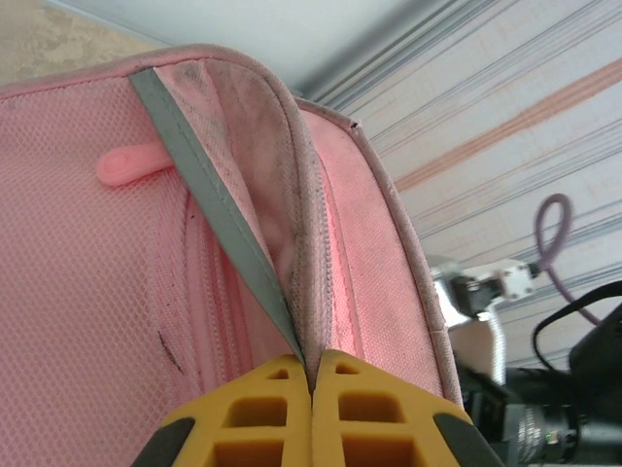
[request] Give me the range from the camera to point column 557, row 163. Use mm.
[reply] It's about 648 millimetres away.
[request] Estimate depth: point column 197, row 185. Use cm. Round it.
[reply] Roughly 11 centimetres from the viewpoint.
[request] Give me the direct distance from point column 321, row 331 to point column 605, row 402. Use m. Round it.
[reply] approx 0.22 metres
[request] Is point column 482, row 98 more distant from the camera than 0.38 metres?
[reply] yep
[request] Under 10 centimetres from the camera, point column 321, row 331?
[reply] yep
